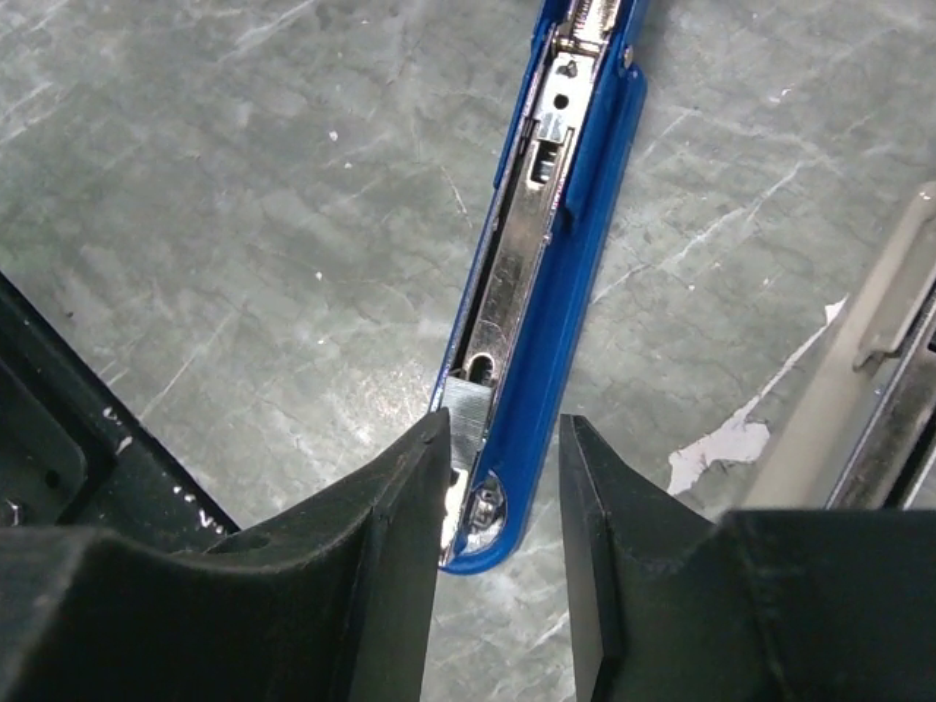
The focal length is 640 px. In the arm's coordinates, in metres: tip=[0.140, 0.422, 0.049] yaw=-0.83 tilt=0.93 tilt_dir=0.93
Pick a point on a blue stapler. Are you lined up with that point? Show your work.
Blue stapler: at (503, 372)
Going straight down, the gripper lands at: (537, 419)
Error right in the picture: about -0.004 m
Error up in the picture: about 0.013 m
Picture right, in the arm's axes = (cos(yaw), sin(yaw)) = (cos(-0.83), sin(-0.83)) = (0.675, -0.738)
Picture up, in the arm's axes = (-sin(yaw), cos(yaw)) = (0.738, 0.675)
Move = error right * picture right + error up * picture up = -0.004 * (0.675, -0.738) + 0.013 * (0.738, 0.675) = (0.007, 0.012) m
New position = tip + move = (0.140, 0.422) + (0.007, 0.012) = (0.147, 0.434) m
Distance to move = sqrt(0.007^2 + 0.012^2) = 0.014 m
Lined up (within 0.02 m)? 0.014 < 0.02, so yes
